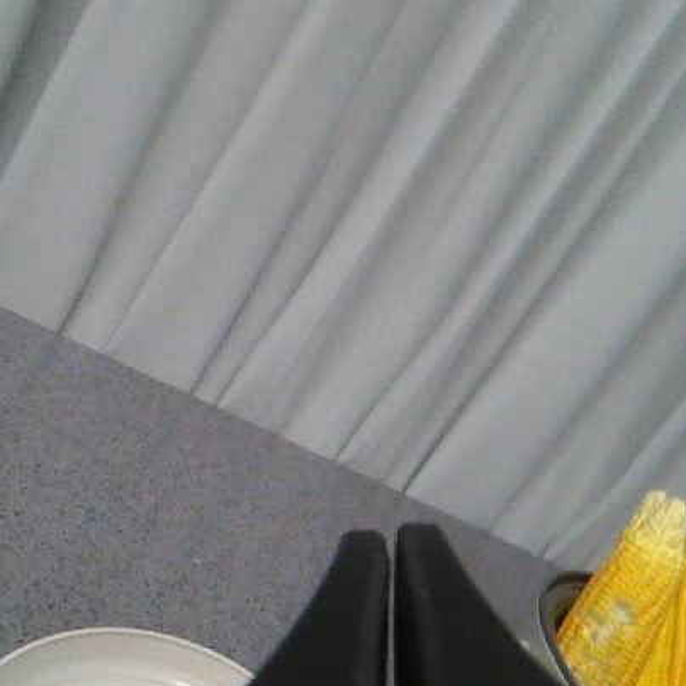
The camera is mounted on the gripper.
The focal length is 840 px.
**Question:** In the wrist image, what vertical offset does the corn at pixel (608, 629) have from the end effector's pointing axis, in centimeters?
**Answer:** down by 23.0 cm

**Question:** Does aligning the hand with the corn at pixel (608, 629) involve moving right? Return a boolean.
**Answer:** true

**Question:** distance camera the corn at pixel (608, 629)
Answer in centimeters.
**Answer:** 46.3 cm

